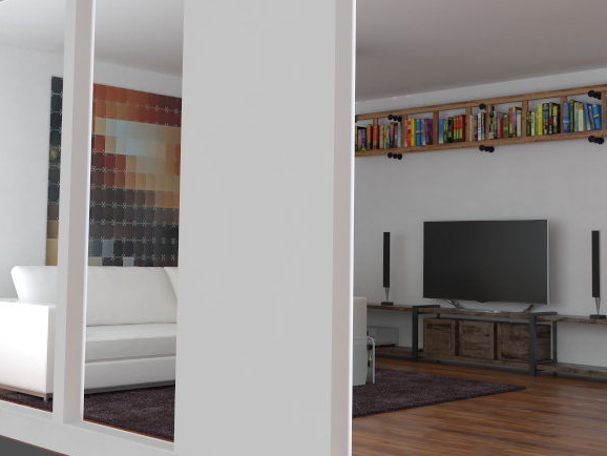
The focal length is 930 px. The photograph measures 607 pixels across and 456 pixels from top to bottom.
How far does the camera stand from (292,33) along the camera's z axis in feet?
10.6

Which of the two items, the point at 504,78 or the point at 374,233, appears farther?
the point at 374,233

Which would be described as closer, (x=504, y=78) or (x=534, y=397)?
(x=534, y=397)

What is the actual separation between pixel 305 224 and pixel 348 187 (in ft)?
0.63

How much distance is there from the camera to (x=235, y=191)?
3.41m

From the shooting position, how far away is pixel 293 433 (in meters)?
3.18

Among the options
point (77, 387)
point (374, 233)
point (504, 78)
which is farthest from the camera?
point (374, 233)

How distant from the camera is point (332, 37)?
3118mm

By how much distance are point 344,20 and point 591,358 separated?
5399 millimetres

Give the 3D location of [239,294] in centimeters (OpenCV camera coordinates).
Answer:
(-23, 24, 338)

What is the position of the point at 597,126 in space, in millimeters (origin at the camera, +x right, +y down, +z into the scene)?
(2344, -816, 7614)

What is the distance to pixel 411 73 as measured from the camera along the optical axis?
26.2 feet

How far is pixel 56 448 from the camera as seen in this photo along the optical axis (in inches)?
170

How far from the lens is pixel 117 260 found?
25.2 ft

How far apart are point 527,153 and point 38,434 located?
17.1ft

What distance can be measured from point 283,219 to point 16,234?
4.33 metres

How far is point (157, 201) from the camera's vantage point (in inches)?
315

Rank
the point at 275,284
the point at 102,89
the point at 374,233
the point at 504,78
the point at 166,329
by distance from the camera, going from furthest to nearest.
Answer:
the point at 374,233 → the point at 504,78 → the point at 102,89 → the point at 166,329 → the point at 275,284

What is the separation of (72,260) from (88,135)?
0.58 metres

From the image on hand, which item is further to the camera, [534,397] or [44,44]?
[44,44]

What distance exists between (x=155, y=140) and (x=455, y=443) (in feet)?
13.9

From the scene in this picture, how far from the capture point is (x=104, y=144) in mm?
7609

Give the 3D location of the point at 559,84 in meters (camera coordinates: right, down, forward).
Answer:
(2.16, -1.22, 8.01)
